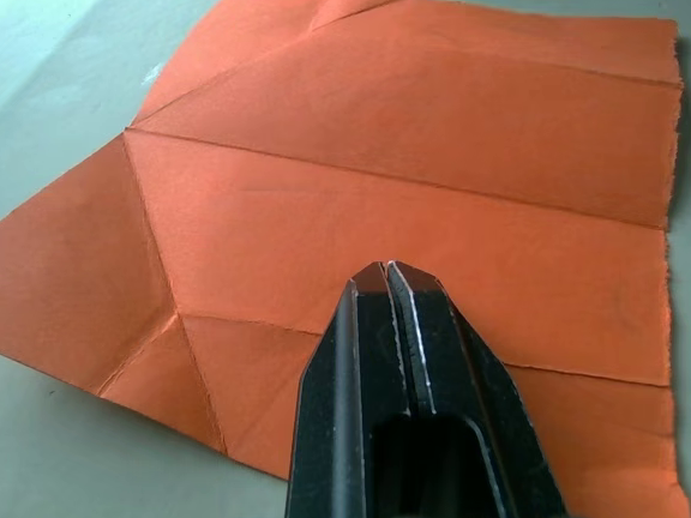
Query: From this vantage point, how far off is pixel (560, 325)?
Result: 0.093m
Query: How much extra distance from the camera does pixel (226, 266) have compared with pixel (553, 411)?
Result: 0.020m
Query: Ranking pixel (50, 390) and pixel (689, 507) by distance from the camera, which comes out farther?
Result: pixel (50, 390)
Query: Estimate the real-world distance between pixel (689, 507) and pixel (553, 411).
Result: 0.024m
